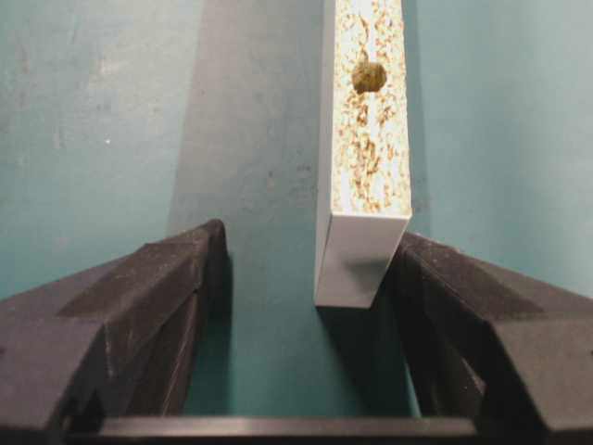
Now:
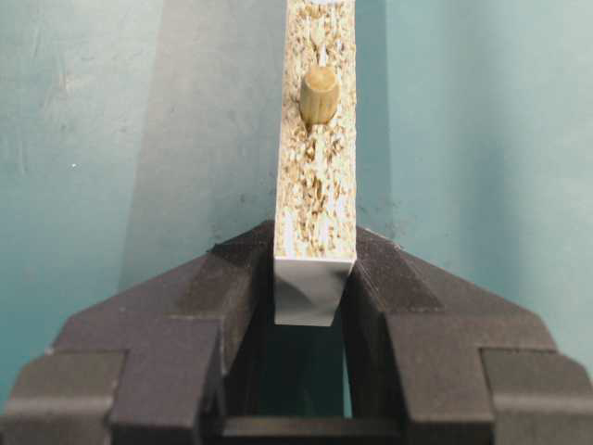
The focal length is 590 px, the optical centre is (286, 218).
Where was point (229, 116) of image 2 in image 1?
[258, 98]
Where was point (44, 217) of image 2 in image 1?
[79, 189]
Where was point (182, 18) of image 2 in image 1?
[212, 9]
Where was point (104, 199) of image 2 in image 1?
[136, 173]
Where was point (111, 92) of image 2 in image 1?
[145, 75]
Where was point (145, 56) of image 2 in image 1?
[178, 43]
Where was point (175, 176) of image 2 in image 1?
[206, 153]
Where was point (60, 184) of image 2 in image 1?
[95, 159]
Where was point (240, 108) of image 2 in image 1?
[268, 91]
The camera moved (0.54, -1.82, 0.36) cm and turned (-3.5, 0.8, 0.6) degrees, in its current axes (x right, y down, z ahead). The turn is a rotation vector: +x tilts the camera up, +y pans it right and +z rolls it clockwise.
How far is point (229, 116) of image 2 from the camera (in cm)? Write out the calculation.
In image 1: (258, 98)
Lens distortion: small
Without the rotation = (258, 98) rotated by (3.5, -0.8, -0.6) degrees = (248, 60)
Shift in y = 60 − 116 = -56 px
Pixels from centre = 60 − 218 = -158 px
Depth = (focal length × move down − pixels from centre × move ahead) / shift = (590 × (-1.82) − (-158) × 0.36) / (-56) = (-1073.8 − (-56.88)) / (-56) = -1016.92 / (-56) = 18.2 cm
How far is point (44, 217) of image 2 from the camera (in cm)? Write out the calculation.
In image 1: (79, 189)
Lens distortion: small
Without the rotation = (79, 189) rotated by (3.5, -0.8, -0.6) degrees = (68, 155)
Shift in y = 155 − 217 = -62 px
Pixels from centre = 155 − 218 = -63 px
Depth = (focal length × move down − pixels from centre × move ahead) / shift = (590 × (-1.82) − (-63) × 0.36) / (-62) = (-1073.8 − (-22.68)) / (-62) = -1051.12 / (-62) = 17.0 cm
